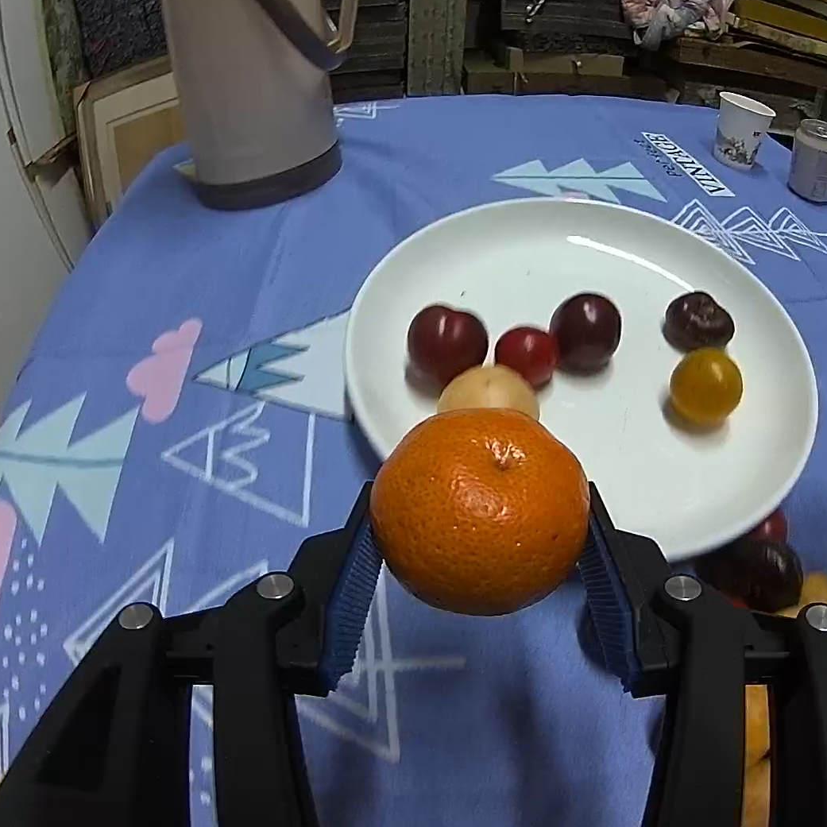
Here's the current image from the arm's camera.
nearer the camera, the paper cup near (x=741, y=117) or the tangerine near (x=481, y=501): the tangerine
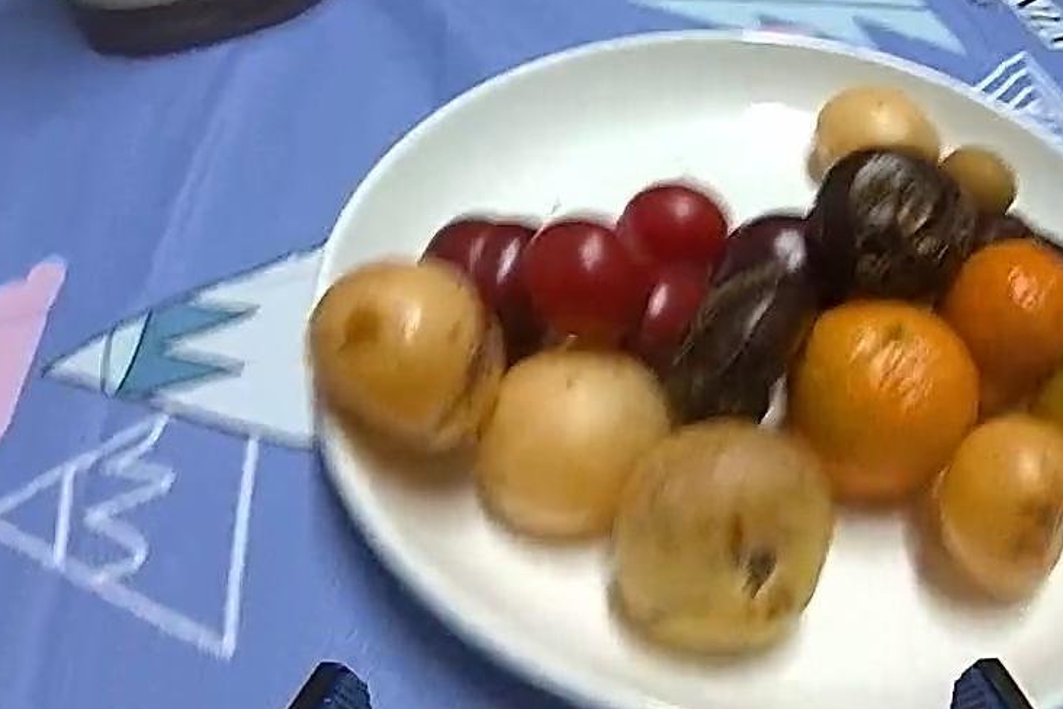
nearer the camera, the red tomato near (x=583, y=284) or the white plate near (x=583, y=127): the red tomato
